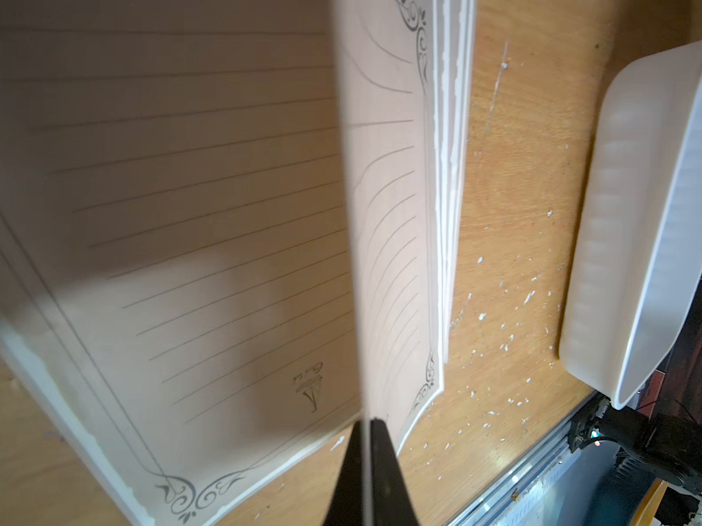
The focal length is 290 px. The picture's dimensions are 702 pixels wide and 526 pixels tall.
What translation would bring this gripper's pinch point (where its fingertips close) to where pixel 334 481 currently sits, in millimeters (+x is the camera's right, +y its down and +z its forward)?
(-16, 93, 112)

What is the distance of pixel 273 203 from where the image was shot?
5.40 inches

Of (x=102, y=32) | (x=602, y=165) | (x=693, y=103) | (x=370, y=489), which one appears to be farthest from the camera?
(x=602, y=165)

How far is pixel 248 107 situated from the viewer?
0.12m

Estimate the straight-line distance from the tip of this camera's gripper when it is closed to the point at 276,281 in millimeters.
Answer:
79

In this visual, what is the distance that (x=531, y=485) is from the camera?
42.0cm

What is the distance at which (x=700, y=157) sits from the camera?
0.35 meters

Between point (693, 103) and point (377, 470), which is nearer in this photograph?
point (377, 470)

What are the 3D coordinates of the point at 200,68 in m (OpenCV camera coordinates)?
(-0.055, -0.067, 0.112)

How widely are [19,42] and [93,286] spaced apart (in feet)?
0.23

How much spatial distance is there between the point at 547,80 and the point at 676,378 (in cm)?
79.5

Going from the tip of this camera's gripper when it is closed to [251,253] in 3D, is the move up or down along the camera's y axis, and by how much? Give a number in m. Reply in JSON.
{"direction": "up", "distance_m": 0.056}

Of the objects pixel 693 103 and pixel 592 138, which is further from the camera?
pixel 592 138

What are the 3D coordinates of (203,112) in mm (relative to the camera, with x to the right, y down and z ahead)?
(-56, -54, 116)

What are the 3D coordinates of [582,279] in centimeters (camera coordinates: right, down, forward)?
(24.7, 1.7, 30.4)

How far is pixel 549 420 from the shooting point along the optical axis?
1.358 ft

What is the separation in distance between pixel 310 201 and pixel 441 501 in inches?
12.68

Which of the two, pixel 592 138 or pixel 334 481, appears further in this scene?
pixel 592 138

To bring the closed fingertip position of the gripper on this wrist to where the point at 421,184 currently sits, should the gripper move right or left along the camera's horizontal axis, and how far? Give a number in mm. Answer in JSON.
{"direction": "right", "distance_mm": 39}

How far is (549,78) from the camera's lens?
0.735 ft

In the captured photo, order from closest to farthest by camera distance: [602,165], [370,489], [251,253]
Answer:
1. [370,489]
2. [251,253]
3. [602,165]

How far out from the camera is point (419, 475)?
0.867 feet

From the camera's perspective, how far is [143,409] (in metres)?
0.13

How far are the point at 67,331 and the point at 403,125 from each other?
0.17 meters

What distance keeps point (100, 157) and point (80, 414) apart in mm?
92

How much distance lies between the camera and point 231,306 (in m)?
0.14

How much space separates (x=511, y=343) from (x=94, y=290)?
324mm
